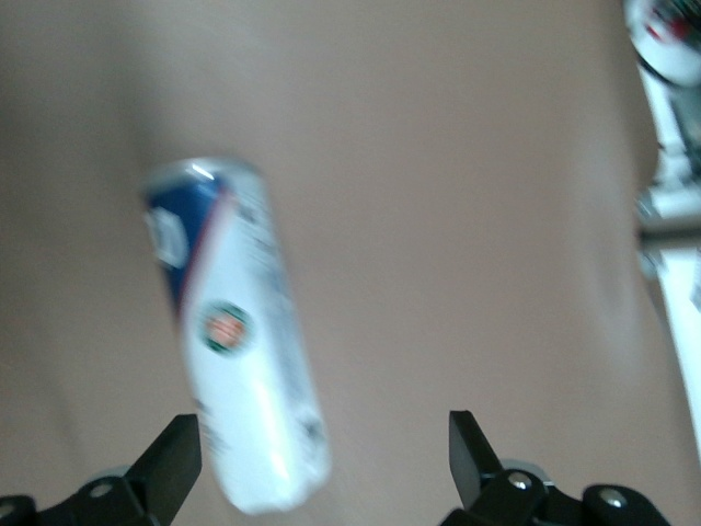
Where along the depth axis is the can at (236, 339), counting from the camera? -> 26.3 centimeters
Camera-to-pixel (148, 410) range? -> 29.8 centimeters
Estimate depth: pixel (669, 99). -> 42.5 centimeters
